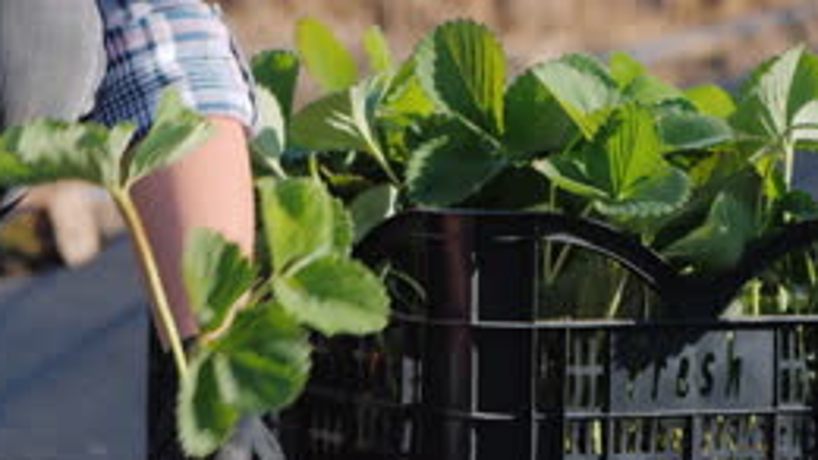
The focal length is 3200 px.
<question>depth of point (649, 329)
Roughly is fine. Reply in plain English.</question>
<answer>Close to 2.2 m.</answer>
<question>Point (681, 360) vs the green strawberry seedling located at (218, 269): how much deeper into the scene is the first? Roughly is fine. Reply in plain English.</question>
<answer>Point (681, 360) is farther by 0.5 m.</answer>
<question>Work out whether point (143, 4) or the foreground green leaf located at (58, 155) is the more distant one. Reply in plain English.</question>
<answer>Point (143, 4), it's more distant.</answer>
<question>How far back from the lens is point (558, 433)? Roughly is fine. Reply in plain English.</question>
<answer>2.2 m.</answer>
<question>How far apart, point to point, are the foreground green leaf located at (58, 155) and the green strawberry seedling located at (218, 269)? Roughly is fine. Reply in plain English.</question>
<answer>Looks like 0.1 m.</answer>
